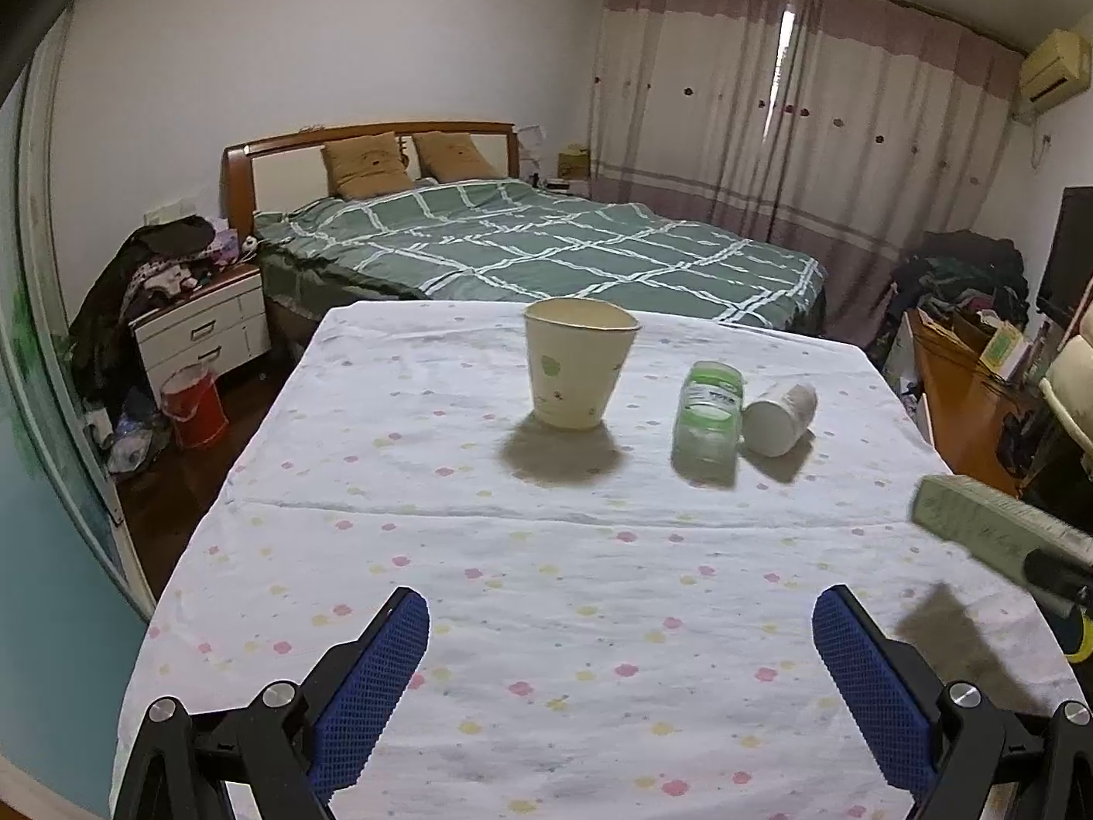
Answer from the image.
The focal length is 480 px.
### Before I do anything, I need to know how wide the bottle seen at (711,399) is. I need it in millimeters. Tell me briefly.
45 mm wide.

### how far the nightstand seen at (217,325) from the paper cup seen at (578,339)
I need it in millimeters. Tell me briefly.
Looks like 1864 mm.

### What is the true length of the paper cup seen at (578,339), not its size in pixels (millimeters)? Tell me briefly.
Somewhere around 102 mm.

### Set the gripper width for the paper cup seen at (578,339): how wide is it (millimeters)? Tell me briefly.
Just about 67 mm.

### Need depth of the bottle seen at (711,399) from the camera. I need it in millimeters. Tell me briefly.
Roughly 333 mm from the viewpoint.

### Identify the one closer to the camera: the paper cup seen at (578,339) or the nightstand seen at (217,325). Tell me briefly.
The paper cup is nearer.

